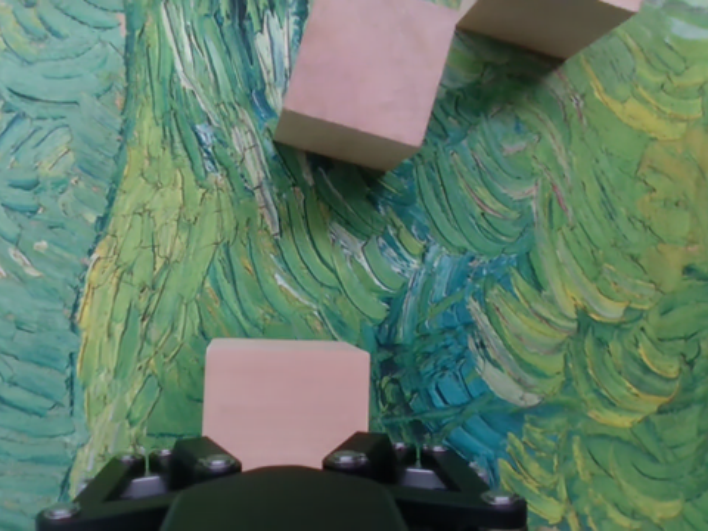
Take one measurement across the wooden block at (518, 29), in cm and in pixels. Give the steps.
Real size ~ 6.6 cm
Edge pixels: (465, 29), (611, 29)
Apparent size = 611 - 465 = 146 px
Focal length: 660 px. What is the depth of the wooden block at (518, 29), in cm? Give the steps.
Distance = focal length * real size / apparent size = 660 * 6.6 / 146 = 29.8 cm
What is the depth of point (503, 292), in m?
0.330
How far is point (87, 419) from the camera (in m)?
0.305
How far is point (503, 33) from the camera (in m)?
0.326
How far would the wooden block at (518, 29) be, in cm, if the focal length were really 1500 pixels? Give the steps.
Distance = focal length * real size / apparent size = 1500 * 6.6 / 146 = 67.8 cm
